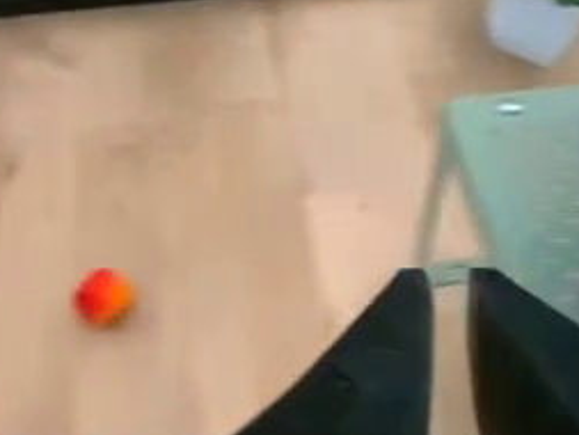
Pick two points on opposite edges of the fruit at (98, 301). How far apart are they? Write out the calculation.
Real size ≈ 3.0 cm
Edges: (82, 318), (123, 278)
Apparent size = √((123 − 82)² + (318 − 278)²) = 57 px
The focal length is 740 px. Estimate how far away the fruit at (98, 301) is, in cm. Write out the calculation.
Distance = focal length × real size ÷ apparent size = 740 × 3.0 ÷ 57 = 38.9 cm
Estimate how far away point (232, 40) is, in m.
0.563
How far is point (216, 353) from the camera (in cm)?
40.5
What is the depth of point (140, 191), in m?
0.470
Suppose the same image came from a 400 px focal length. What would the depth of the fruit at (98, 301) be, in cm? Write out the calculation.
Distance = focal length × real size ÷ apparent size = 400 × 3.0 ÷ 57 = 21.1 cm
